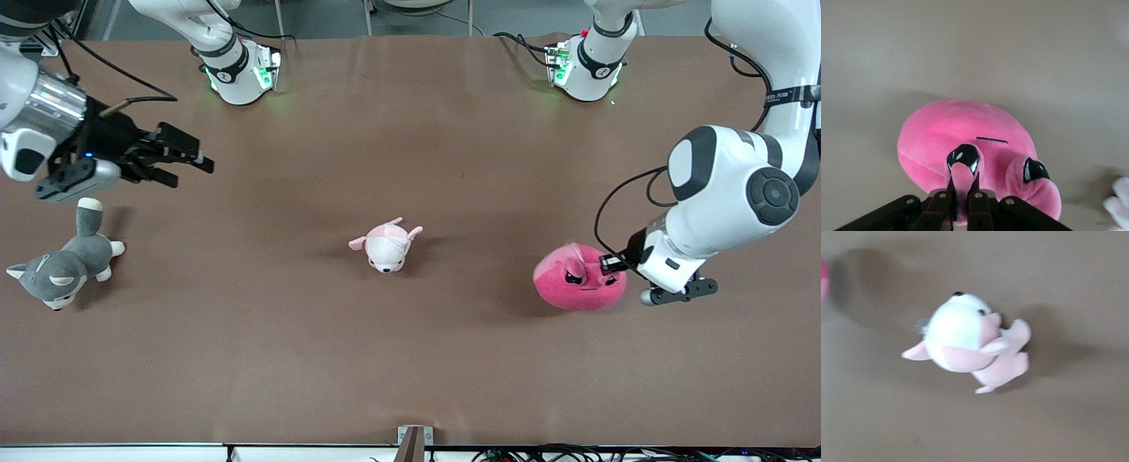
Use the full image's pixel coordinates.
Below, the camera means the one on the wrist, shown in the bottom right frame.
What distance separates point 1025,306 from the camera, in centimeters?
It's roughly 64.4 centimeters from the lens.
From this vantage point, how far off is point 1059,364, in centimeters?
Around 61.9 centimeters.
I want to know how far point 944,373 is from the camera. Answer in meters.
Looks like 0.759 meters.
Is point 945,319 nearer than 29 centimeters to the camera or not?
no
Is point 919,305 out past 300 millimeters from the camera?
yes
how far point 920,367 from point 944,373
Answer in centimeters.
My estimate is 6.1 centimeters.
